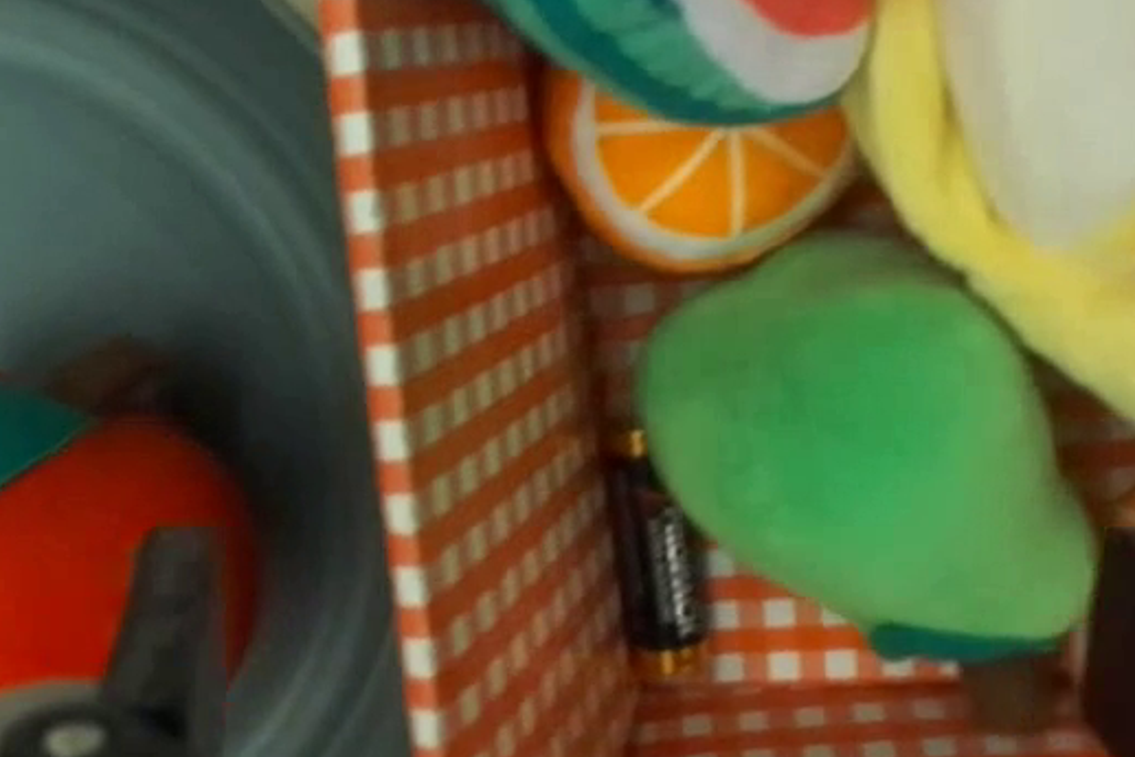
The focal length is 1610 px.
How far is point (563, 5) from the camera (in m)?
0.210
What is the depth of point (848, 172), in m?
0.275
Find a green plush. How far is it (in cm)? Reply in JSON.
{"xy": [833, 387], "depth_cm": 25.2}
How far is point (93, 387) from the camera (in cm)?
29.4
